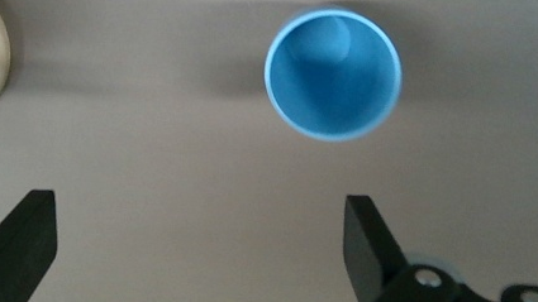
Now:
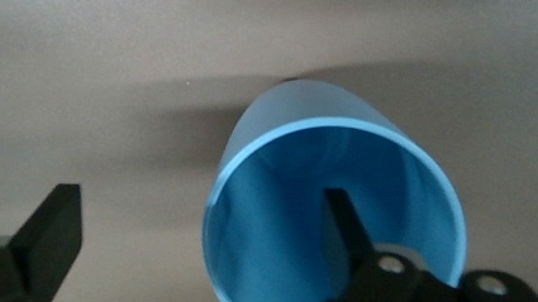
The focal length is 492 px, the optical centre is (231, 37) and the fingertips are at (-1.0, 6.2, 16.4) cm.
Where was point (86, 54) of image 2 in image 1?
out of view
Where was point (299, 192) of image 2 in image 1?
[315, 76]
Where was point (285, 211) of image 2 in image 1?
[306, 83]
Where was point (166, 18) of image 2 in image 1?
out of view
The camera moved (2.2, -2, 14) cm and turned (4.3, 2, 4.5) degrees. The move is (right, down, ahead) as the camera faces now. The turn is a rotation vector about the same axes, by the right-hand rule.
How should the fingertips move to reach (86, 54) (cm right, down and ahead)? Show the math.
Same point in image 1: out of view, so can't triangulate
Depth ≈ 24.9 cm
Right of the camera = (x - centre x) × depth / focal length = (86 - 231) × 24.9 / 492 = -7.3 cm
Down from the camera = (y - centre y) × depth / focal length = (54 - 37) × 24.9 / 492 = 0.9 cm
Offset = (right, down, depth) - fingertips = (-7.3, 0.9, 24.9) - (-1.0, 6.2, 16.4) = (-6.3, -5.3, 8.5) cm
Would the fingertips close on that exact spot? no
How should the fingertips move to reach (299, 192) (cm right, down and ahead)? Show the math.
Same point in image 1: (315, 76)
Lens distortion: small
Without the rotation = (315, 76) rotated by (-4.3, -2, -4.5) degrees = (302, 107)
Disparity in y = 107 - 192 = -85 px
Pixels from centre = 107 - 37 = 70 px
Depth = (focal length × move down - pixels from centre × move ahead) / disparity = (492 × (-2) - 70 × 14) / (-85) = (-984 - 980) / (-85) = -1964 / (-85) = 23.1 cm
Right of the camera = (x - centre x) × depth / focal length = (299 - 231) × 23.1 / 492 = 3.2 cm
Down from the camera = (y - centre y) × depth / focal length = (192 - 37) × 23.1 / 492 = 7.3 cm
Offset = (right, down, depth) - fingertips = (3.2, 7.3, 23.1) - (-1.0, 6.2, 16.4) = (4.2, 1.1, 6.7) cm
Would the fingertips close on that exact spot? no
